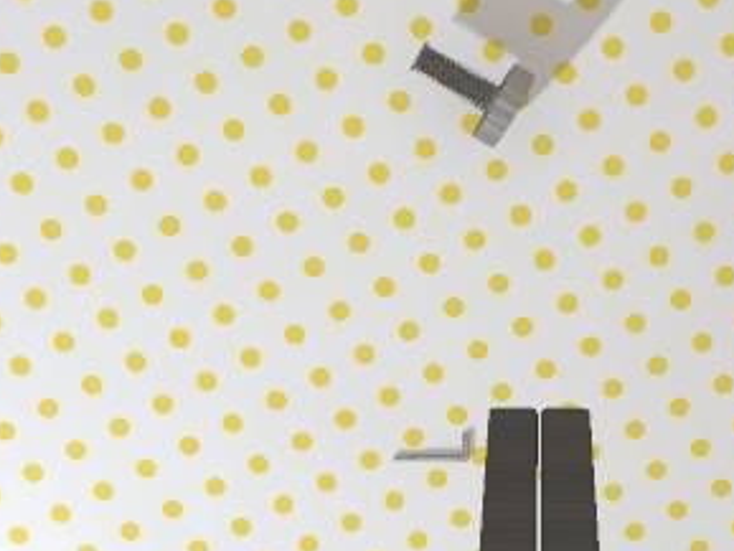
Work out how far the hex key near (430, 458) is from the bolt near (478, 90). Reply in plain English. The distance from the hex key near (430, 458) to the bolt near (478, 90) is 19 centimeters.
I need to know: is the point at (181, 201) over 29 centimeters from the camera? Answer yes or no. Yes
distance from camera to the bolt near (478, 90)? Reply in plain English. The distance between the lens and the bolt near (478, 90) is 43 centimeters.
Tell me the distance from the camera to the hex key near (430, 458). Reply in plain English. From the viewpoint of this photo, the hex key near (430, 458) is 50 centimeters away.
